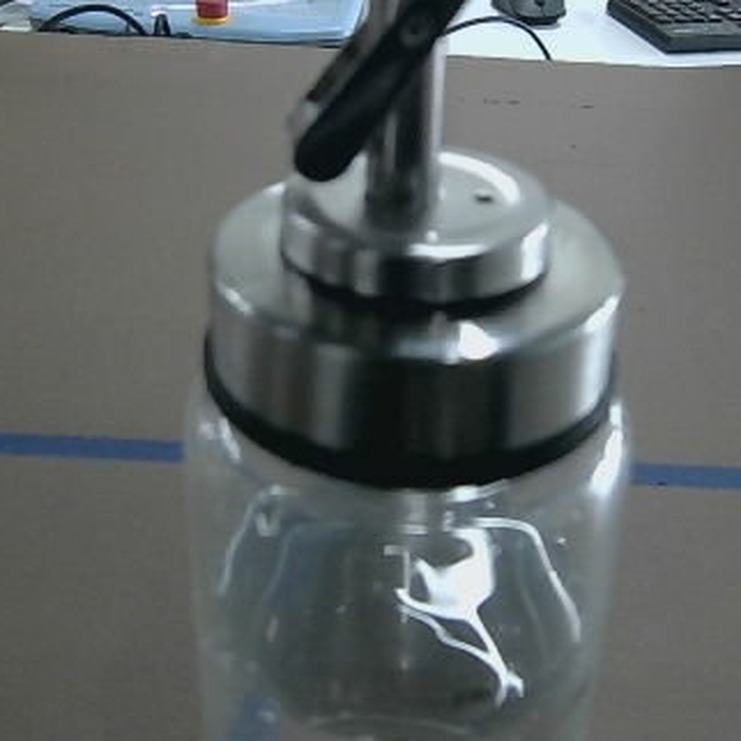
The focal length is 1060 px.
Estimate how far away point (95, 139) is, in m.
0.55
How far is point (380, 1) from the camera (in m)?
0.12
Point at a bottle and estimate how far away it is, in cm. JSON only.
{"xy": [410, 449], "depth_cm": 11.4}
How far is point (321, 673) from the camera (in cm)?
12.8
